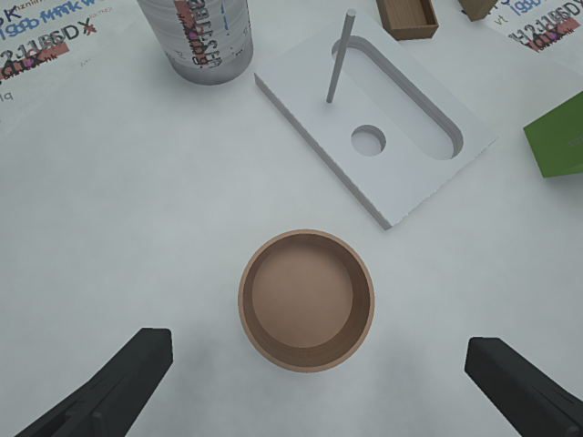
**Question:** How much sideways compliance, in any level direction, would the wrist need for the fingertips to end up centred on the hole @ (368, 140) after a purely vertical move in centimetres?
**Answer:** Roughly 11.7 centimetres.

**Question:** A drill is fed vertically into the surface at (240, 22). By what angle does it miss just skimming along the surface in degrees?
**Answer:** Roughly 0 deg.

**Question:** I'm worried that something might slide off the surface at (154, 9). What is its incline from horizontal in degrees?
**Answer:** Roughly 89 deg.

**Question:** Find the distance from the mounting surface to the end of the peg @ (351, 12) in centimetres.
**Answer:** Roughly 5.6 centimetres.

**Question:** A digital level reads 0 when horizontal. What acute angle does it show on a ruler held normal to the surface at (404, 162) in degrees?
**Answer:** Roughly 90 deg.

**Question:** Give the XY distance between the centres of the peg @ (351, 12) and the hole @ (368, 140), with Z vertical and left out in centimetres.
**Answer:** Roughly 3.8 centimetres.

